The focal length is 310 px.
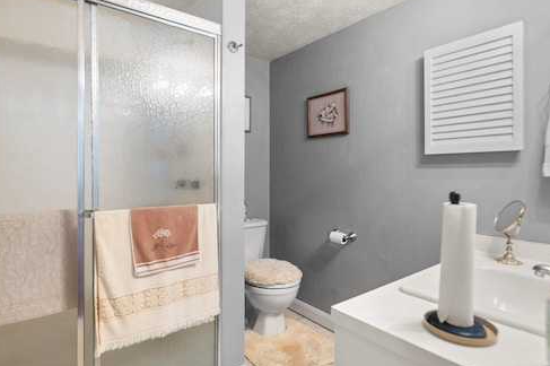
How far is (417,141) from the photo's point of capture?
1838 millimetres

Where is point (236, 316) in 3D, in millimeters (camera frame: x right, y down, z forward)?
(-212, 742, 1762)

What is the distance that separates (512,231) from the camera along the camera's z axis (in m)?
1.41

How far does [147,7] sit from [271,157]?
5.65 feet

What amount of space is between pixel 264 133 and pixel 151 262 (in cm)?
180

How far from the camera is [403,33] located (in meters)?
1.88

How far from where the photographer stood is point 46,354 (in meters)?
1.25

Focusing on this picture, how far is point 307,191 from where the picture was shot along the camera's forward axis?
2559 mm

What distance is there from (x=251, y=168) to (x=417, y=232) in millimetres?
1502

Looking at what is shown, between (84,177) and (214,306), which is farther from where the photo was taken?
(214,306)

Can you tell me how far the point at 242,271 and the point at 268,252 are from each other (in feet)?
3.89

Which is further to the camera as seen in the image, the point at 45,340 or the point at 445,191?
the point at 445,191

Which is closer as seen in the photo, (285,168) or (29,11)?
(29,11)

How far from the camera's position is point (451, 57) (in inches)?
64.7

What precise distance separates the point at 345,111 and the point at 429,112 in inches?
24.0

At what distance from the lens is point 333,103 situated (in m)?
2.30

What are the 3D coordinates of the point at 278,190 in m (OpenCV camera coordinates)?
(0.03, 0.07, 2.86)

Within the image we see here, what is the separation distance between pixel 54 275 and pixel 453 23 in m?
2.23

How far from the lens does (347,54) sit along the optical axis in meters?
2.21

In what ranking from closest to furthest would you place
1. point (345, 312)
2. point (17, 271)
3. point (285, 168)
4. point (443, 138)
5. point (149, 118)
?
point (345, 312) → point (17, 271) → point (149, 118) → point (443, 138) → point (285, 168)

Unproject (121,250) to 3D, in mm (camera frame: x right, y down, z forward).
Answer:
(-649, 283, 1340)

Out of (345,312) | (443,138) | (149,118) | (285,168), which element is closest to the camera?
(345,312)

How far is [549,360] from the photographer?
64 cm
